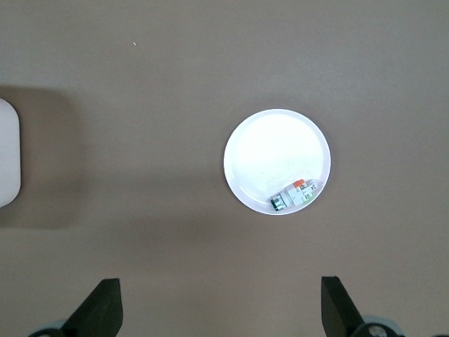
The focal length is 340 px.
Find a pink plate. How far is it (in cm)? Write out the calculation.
Position in the image: (264, 146)
Edges: (224, 162), (331, 162)
Span in the image = 331 − 224 = 107 px
True span ≈ 18.6 cm
Distance = focal length × true span ÷ span in the image = 340 × 18.6 ÷ 107 = 59.1 cm
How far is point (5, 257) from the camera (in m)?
0.635
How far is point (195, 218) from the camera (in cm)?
61.8
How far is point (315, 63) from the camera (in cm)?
58.4
